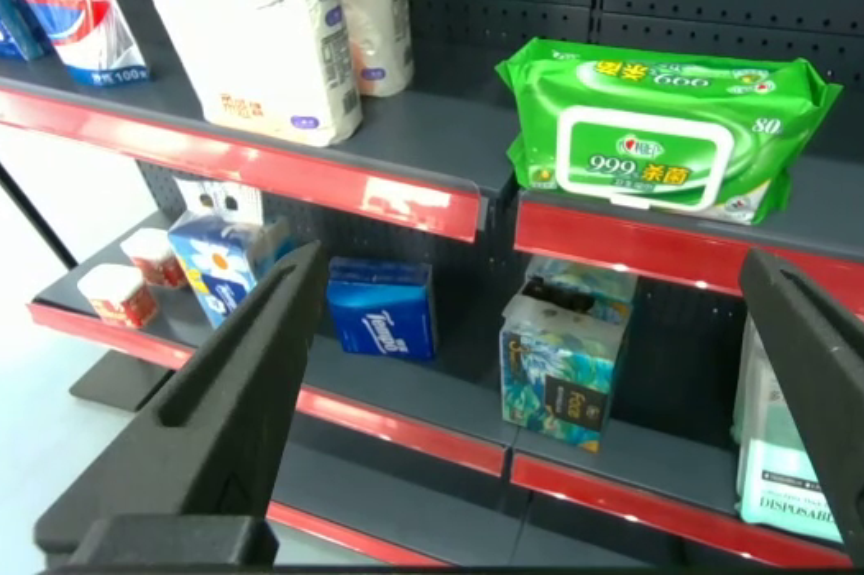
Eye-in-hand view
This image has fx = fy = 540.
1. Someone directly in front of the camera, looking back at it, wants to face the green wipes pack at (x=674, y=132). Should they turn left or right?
left
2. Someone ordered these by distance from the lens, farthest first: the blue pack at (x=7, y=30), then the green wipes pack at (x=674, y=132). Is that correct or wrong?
correct
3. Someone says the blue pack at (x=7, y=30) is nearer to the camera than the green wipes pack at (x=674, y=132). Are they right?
no
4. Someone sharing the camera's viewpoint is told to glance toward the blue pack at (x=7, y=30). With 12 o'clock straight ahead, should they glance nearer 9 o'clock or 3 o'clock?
9 o'clock
